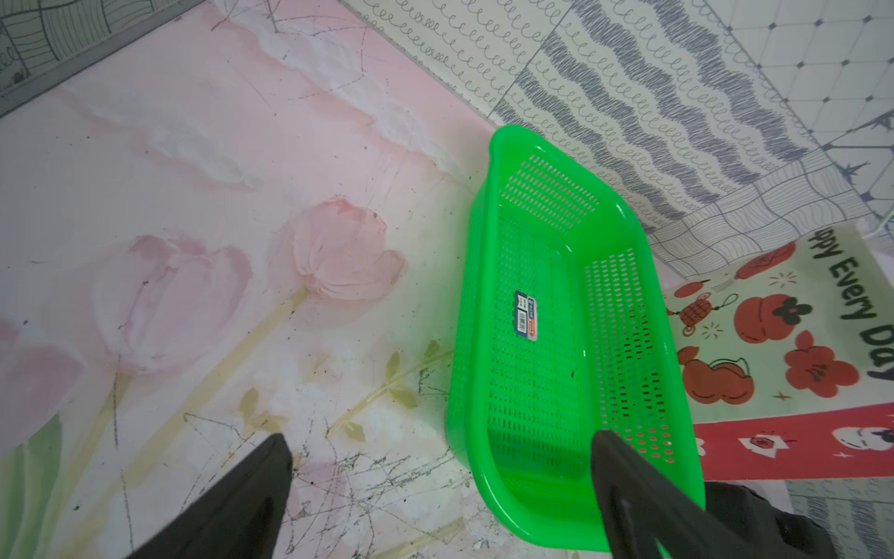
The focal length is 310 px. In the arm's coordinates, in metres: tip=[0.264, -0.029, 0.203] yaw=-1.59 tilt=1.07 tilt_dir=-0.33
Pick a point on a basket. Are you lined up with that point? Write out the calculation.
Basket: pixel (569, 369)
Going straight down, the gripper lands at: (323, 458)
Offset right in the picture ≈ 0.278 m
Offset up in the picture ≈ 0.089 m
Picture right, in the arm's axes = (cos(yaw), sin(yaw)) = (cos(-1.59), sin(-1.59)) = (-0.019, -1.000)
Picture up, in the arm's axes = (-sin(yaw), cos(yaw)) = (1.000, -0.019)
Move = offset right × picture right + offset up × picture up = 0.278 × (-0.019, -1.000) + 0.089 × (1.000, -0.019) = (0.084, -0.280) m
New position = tip + move = (0.264, -0.029) + (0.084, -0.280) = (0.348, -0.309) m
Length of the move = √(0.084² + (-0.280)²) = 0.292 m
Lined up (within 0.02 m)? 0.292 ≥ 0.02, so no
